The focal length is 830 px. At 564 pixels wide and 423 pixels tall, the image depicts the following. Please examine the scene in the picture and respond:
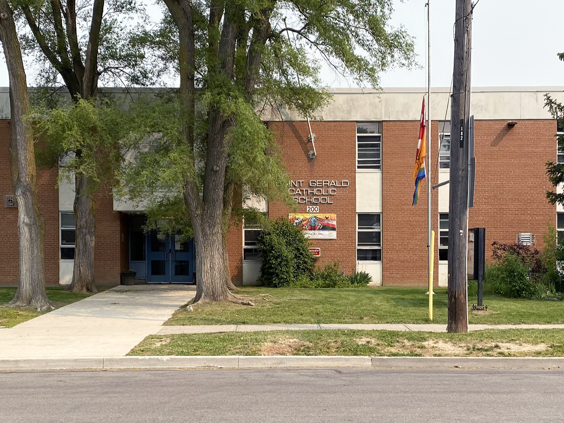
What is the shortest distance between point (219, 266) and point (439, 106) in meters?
10.8

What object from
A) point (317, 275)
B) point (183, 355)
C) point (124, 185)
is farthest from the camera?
point (317, 275)

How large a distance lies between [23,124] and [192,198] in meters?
4.07

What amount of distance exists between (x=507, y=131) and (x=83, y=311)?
49.0 ft

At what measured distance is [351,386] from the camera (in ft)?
30.0

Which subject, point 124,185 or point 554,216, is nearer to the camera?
point 124,185

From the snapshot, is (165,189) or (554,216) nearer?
(165,189)

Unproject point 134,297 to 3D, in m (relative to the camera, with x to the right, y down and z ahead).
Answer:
(-3.86, 2.26, 21.85)

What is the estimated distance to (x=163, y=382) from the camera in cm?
958

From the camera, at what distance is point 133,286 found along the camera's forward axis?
26373mm

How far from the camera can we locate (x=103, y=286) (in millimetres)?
26740

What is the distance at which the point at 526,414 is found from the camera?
7.38m

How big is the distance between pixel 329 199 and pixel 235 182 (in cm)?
585

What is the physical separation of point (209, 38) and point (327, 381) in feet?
37.4

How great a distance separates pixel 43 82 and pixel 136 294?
23.8ft

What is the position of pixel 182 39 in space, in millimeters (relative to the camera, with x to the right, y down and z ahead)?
(-2267, -3930, 19023)

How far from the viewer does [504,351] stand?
460 inches

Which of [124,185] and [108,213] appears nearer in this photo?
[124,185]

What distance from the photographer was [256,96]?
1987cm

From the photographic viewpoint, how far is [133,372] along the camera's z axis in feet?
34.9

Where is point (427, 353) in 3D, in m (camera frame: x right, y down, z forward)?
(2.04, 1.98, 11.45)

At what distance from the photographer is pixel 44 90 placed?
24.5 meters

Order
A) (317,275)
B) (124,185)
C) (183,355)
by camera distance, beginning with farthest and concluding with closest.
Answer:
(317,275), (124,185), (183,355)
